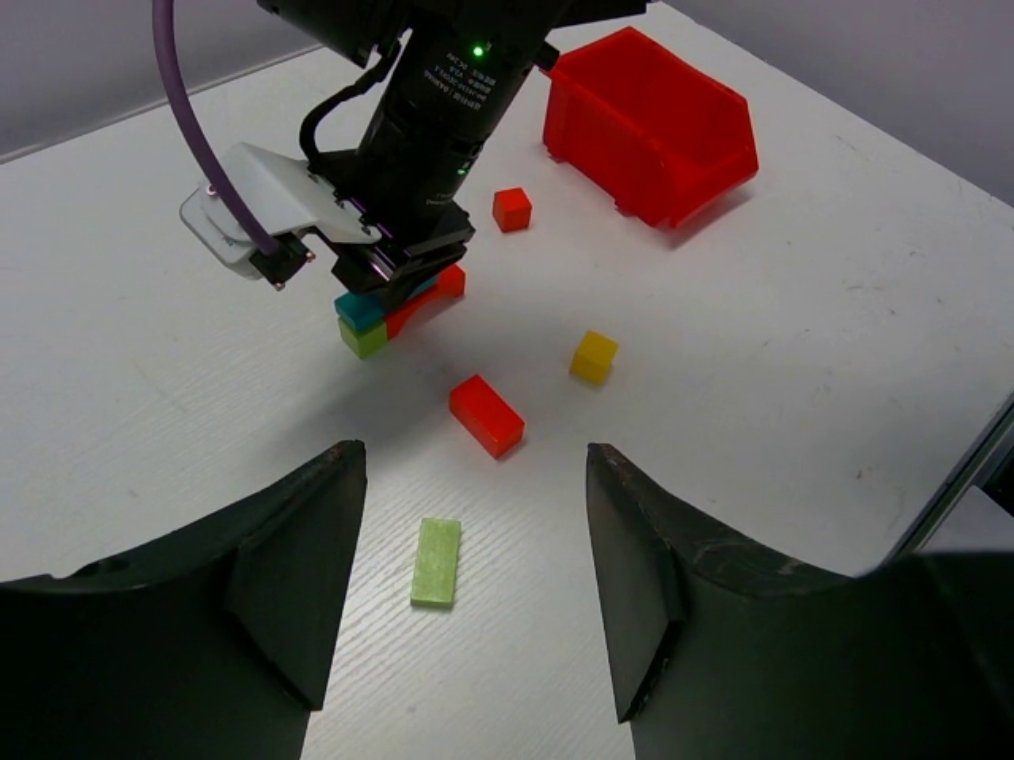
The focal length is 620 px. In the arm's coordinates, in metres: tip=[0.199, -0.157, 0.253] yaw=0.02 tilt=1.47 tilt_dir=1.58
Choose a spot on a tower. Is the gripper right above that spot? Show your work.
Tower: at (388, 317)
Where the gripper would land: (441, 653)
Offset right in the image ≈ -0.050 m
Offset up in the image ≈ 0.217 m
Image right, in the arm's axes = (cos(yaw), sin(yaw)) = (cos(0.02), sin(0.02)) = (1.000, 0.020)
Image up, in the arm's axes = (-sin(yaw), cos(yaw)) = (-0.020, 1.000)
Move = offset right × image right + offset up × image up = -0.050 × (1.000, 0.020) + 0.217 × (-0.020, 1.000) = (-0.054, 0.216) m
New position = tip + move = (0.199, -0.157) + (-0.054, 0.216) = (0.145, 0.059) m
Length of the move = √((-0.054)² + 0.216²) = 0.223 m
Lined up (within 0.02 m)? 0.223 ≥ 0.02, so no
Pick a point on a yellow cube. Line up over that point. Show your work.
Yellow cube: at (594, 357)
Where the gripper would land: (441, 653)
Offset right in the image ≈ 0.098 m
Offset up in the image ≈ 0.194 m
Image right, in the arm's axes = (cos(yaw), sin(yaw)) = (cos(0.02), sin(0.02)) = (1.000, 0.020)
Image up, in the arm's axes = (-sin(yaw), cos(yaw)) = (-0.020, 1.000)
Move = offset right × image right + offset up × image up = 0.098 × (1.000, 0.020) + 0.194 × (-0.020, 1.000) = (0.094, 0.196) m
New position = tip + move = (0.199, -0.157) + (0.094, 0.196) = (0.293, 0.039) m
Length of the move = √(0.094² + 0.196²) = 0.217 m
Already lined up (within 0.02 m)? 0.217 ≥ 0.02, so no
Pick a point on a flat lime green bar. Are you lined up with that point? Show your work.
Flat lime green bar: at (436, 562)
Where the gripper would land: (441, 653)
Offset right in the image ≈ -0.006 m
Offset up in the image ≈ 0.048 m
Image right, in the arm's axes = (cos(yaw), sin(yaw)) = (cos(0.02), sin(0.02)) = (1.000, 0.020)
Image up, in the arm's axes = (-sin(yaw), cos(yaw)) = (-0.020, 1.000)
Move = offset right × image right + offset up × image up = -0.006 × (1.000, 0.020) + 0.048 × (-0.020, 1.000) = (-0.007, 0.048) m
New position = tip + move = (0.199, -0.157) + (-0.007, 0.048) = (0.192, -0.109) m
Length of the move = √((-0.007)² + 0.048²) = 0.049 m
Lined up (within 0.02 m)? 0.049 ≥ 0.02, so no
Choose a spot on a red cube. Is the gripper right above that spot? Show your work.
Red cube: at (510, 208)
Where the gripper would land: (441, 653)
Offset right in the image ≈ 0.039 m
Offset up in the image ≈ 0.340 m
Image right, in the arm's axes = (cos(yaw), sin(yaw)) = (cos(0.02), sin(0.02)) = (1.000, 0.020)
Image up, in the arm's axes = (-sin(yaw), cos(yaw)) = (-0.020, 1.000)
Move = offset right × image right + offset up × image up = 0.039 × (1.000, 0.020) + 0.340 × (-0.020, 1.000) = (0.032, 0.341) m
New position = tip + move = (0.199, -0.157) + (0.032, 0.341) = (0.231, 0.184) m
Length of the move = √(0.032² + 0.341²) = 0.342 m
Lined up (within 0.02 m)? 0.342 ≥ 0.02, so no
